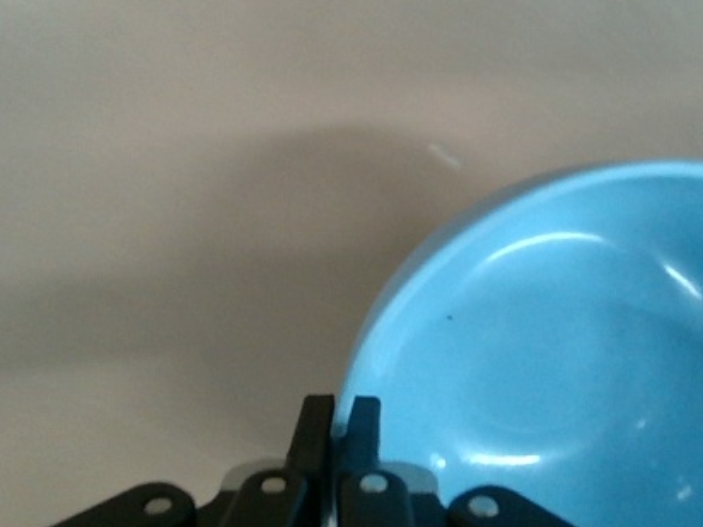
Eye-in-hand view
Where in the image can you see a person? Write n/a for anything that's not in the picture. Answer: n/a
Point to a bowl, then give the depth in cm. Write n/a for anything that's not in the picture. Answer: (649, 384), 18.4 centimetres
